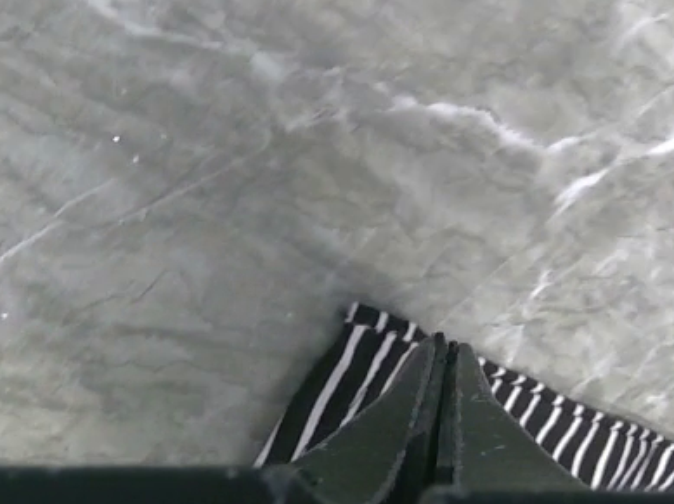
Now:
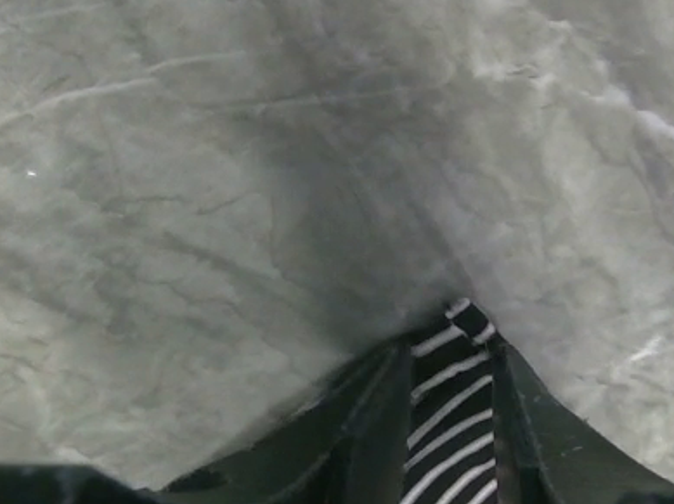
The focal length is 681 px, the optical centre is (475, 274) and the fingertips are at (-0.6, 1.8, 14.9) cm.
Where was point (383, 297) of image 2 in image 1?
[298, 316]
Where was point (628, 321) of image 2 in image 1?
[511, 266]
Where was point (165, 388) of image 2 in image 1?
[164, 444]
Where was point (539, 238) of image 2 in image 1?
[400, 228]
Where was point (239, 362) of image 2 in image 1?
[211, 404]
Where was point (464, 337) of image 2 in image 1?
[369, 330]
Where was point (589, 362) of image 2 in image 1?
[496, 310]
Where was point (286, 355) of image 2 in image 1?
[245, 387]
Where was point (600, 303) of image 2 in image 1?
[479, 260]
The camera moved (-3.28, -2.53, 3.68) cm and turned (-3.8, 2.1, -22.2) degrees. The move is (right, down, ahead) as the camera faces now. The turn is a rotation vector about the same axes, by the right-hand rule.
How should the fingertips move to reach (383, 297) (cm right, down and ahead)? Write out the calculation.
Match in image 1: (298, 316)
Lens distortion: small
Corrected for the turn = (298, 316) rotated by (3.8, -2.1, 22.2) degrees = (277, 197)
Parallax in x = 277 - 383 = -106 px
Pixels from centre = 277 - 475 = -198 px
Depth = (focal length · move right - pixels from centre · move ahead) / parallax = (681 · (-3.28) - (-198) · 3.68) / (-106) = (-2233.68 - (-728.64)) / (-106) = -1505.04 / (-106) = 14.2 cm
Right of the camera = (x - centre x) · depth / focal length = (383 - 475) · 14.2 / 681 = -1.9 cm
Down from the camera = (y - centre y) · depth / focal length = (297 - 274) · 14.2 / 681 = 0.5 cm
From the fingertips = (right, down, depth) - fingertips = (-1.9, 0.5, 14.2) - (-0.6, 1.8, 14.9) = (-1.3, -1.3, -0.7) cm
Would closing now pinch that exact spot? maybe
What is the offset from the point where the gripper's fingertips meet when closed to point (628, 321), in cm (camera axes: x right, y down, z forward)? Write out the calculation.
Match in image 1: (511, 266)
Lens distortion: small
Corrected for the turn = (511, 266) rotated by (3.8, -2.1, 22.2) degrees = (496, 231)
Parallax in x = 496 - 628 = -132 px
Pixels from centre = 496 - 475 = 21 px
Depth = (focal length · move right - pixels from centre · move ahead) / parallax = (681 · (-3.28) - 21 · 3.68) / (-132) = (-2233.68 - 77.28) / (-132) = -2310.96 / (-132) = 17.5 cm
Right of the camera = (x - centre x) · depth / focal length = (628 - 475) · 17.5 / 681 = 3.9 cm
Down from the camera = (y - centre y) · depth / focal length = (321 - 274) · 17.5 / 681 = 1.2 cm
From the fingertips = (right, down, depth) - fingertips = (3.9, 1.2, 17.5) - (-0.6, 1.8, 14.9) = (4.5, -0.6, 2.6) cm
Would closing now pinch that exact spot? no
